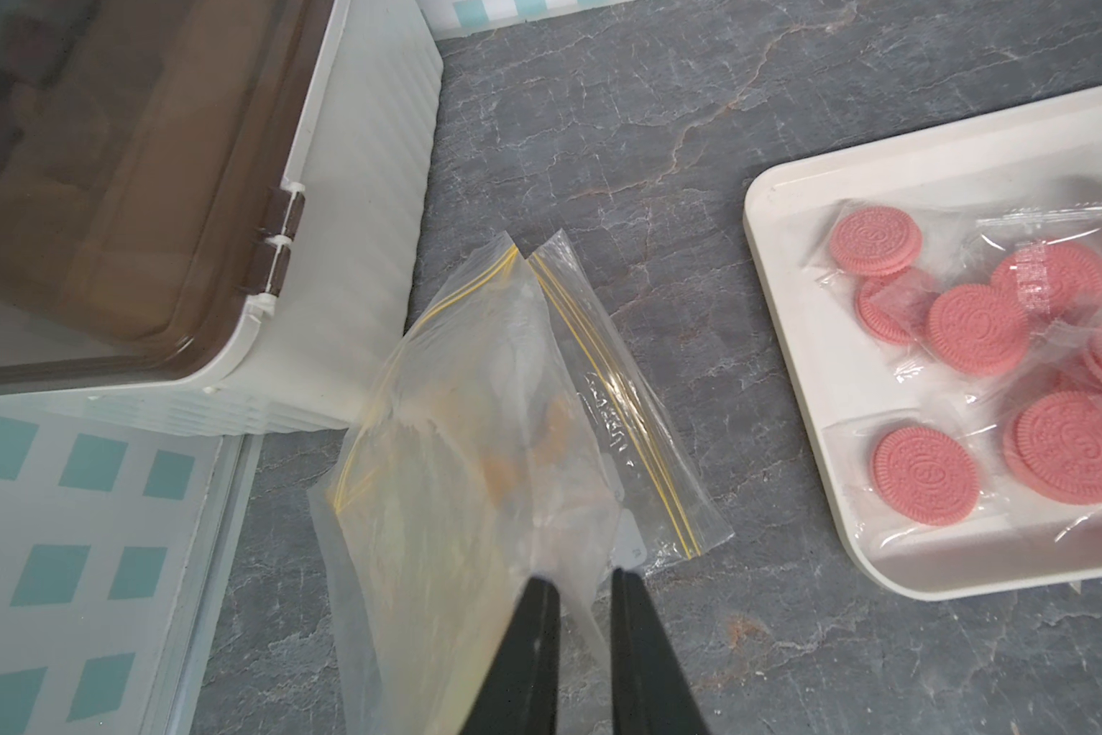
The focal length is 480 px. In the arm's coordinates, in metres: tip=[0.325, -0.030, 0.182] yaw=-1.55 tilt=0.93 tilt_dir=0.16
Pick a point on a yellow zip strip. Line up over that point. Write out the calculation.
Yellow zip strip: pixel (652, 458)
Where the gripper would land: (640, 587)
Error right in the picture: about 0.010 m
Error up in the picture: about 0.060 m
Picture right, in the arm's axes = (cos(yaw), sin(yaw)) = (cos(-1.55), sin(-1.55)) = (0.021, -1.000)
Picture up, in the arm's axes = (-sin(yaw), cos(yaw)) = (1.000, 0.021)
Move = error right * picture right + error up * picture up = 0.010 * (0.021, -1.000) + 0.060 * (1.000, 0.021) = (0.060, -0.009) m
Target = tip + move = (0.325, -0.030) + (0.060, -0.009) = (0.385, -0.039) m
Length of the move = sqrt(0.060^2 + (-0.009)^2) = 0.061 m
Lined up to begin with (within 0.02 m)? 0.061 >= 0.02, so no
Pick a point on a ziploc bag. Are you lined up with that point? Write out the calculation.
Ziploc bag: pixel (666, 500)
Where the gripper would land: (640, 587)
Error right in the picture: about 0.017 m
Error up in the picture: about 0.039 m
Picture right, in the arm's axes = (cos(yaw), sin(yaw)) = (cos(-1.55), sin(-1.55)) = (0.021, -1.000)
Picture up, in the arm's axes = (-sin(yaw), cos(yaw)) = (1.000, 0.021)
Move = error right * picture right + error up * picture up = 0.017 * (0.021, -1.000) + 0.039 * (1.000, 0.021) = (0.039, -0.016) m
Target = tip + move = (0.325, -0.030) + (0.039, -0.016) = (0.364, -0.046) m
Length of the move = sqrt(0.039^2 + (-0.016)^2) = 0.042 m
Lined up (within 0.02 m)? 0.042 >= 0.02, so no
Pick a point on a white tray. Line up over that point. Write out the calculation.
White tray: pixel (1001, 155)
Where the gripper would land: (640, 587)
Error right in the picture: about 0.231 m
Error up in the picture: about 0.219 m
Picture right, in the arm's axes = (cos(yaw), sin(yaw)) = (cos(-1.55), sin(-1.55)) = (0.021, -1.000)
Picture up, in the arm's axes = (-sin(yaw), cos(yaw)) = (1.000, 0.021)
Move = error right * picture right + error up * picture up = 0.231 * (0.021, -1.000) + 0.219 * (1.000, 0.021) = (0.224, -0.226) m
Target = tip + move = (0.325, -0.030) + (0.224, -0.226) = (0.549, -0.256) m
Length of the move = sqrt(0.224^2 + (-0.226)^2) = 0.318 m
Lined up to begin with (within 0.02 m)? 0.318 >= 0.02, so no
